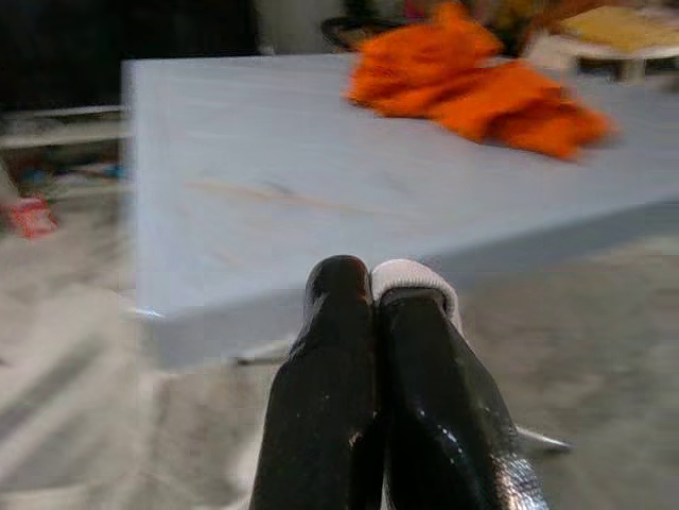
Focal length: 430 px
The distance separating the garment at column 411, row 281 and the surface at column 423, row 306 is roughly 1.2 centimetres.
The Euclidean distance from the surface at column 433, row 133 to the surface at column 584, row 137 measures 15.4 centimetres.
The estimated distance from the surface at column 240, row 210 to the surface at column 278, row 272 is 8.6 centimetres.
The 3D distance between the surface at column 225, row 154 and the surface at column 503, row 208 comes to 25.9 centimetres.
